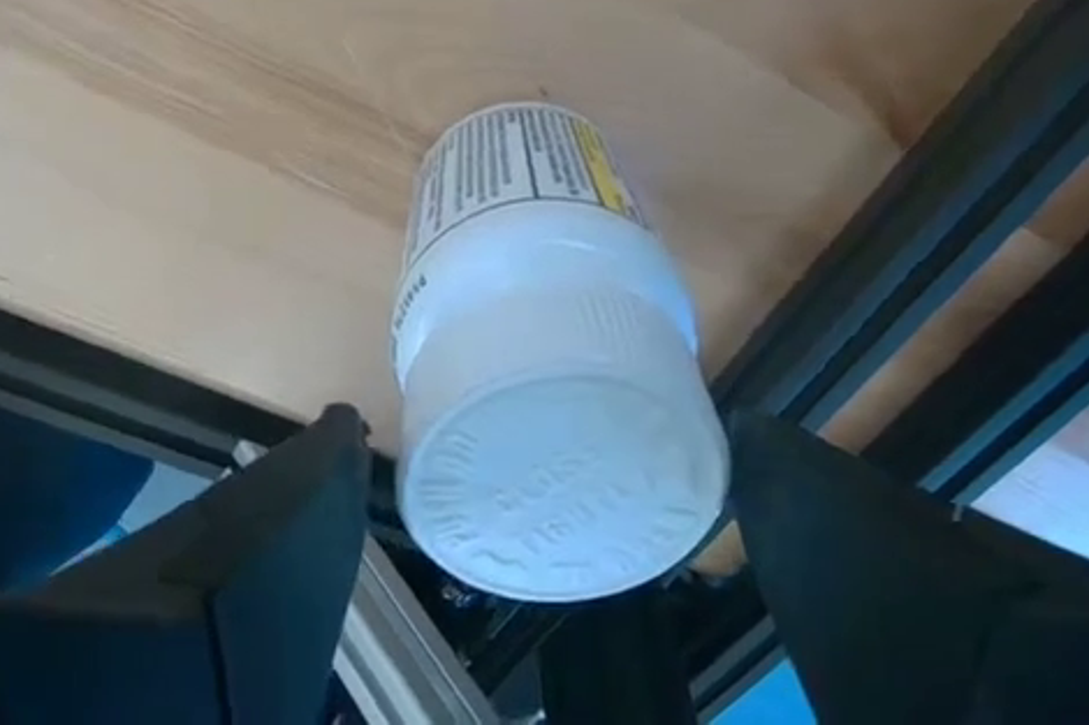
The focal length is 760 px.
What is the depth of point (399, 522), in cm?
19.9
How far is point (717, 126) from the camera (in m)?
0.159
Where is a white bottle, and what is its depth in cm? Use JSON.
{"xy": [547, 376], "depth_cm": 8.4}
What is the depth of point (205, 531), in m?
0.065
